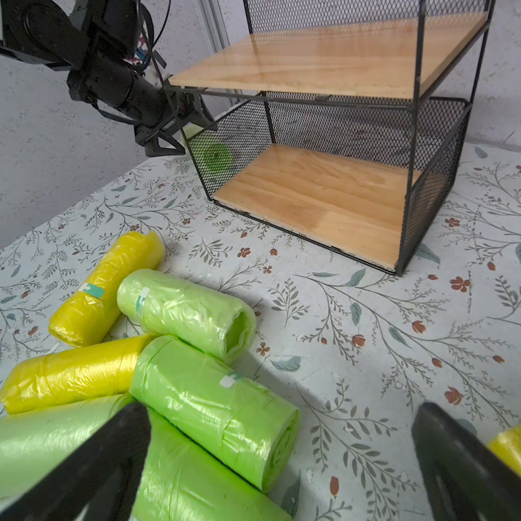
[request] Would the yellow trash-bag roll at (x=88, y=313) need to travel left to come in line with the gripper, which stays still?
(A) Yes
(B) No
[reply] (B)
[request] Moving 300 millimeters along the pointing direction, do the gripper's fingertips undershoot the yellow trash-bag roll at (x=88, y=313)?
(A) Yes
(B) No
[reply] (B)
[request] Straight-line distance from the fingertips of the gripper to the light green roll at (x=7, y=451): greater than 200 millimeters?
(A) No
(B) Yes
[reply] (B)
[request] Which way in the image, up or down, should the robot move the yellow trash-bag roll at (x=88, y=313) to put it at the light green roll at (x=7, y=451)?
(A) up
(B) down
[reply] (B)
